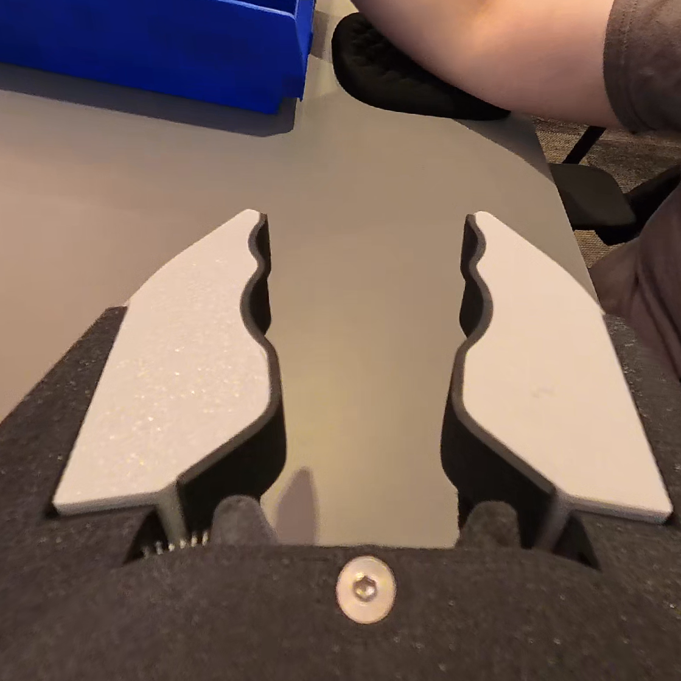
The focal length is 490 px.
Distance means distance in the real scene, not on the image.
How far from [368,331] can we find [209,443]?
0.263 metres

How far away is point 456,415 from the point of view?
0.247 feet

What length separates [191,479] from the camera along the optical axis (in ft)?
0.227

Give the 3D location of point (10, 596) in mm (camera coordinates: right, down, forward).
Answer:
(-34, 26, 60)

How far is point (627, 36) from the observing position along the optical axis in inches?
12.64

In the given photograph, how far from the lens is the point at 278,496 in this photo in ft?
0.940

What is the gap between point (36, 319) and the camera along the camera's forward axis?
29.3cm

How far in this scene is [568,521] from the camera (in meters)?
0.066

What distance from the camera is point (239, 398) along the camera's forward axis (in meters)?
0.078

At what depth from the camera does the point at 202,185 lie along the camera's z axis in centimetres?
34.6

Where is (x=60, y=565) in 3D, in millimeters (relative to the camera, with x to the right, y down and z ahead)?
(-30, 24, 62)

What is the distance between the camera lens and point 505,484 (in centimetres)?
7.1

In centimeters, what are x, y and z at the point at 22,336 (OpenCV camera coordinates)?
(-17.5, -0.6, 28.8)
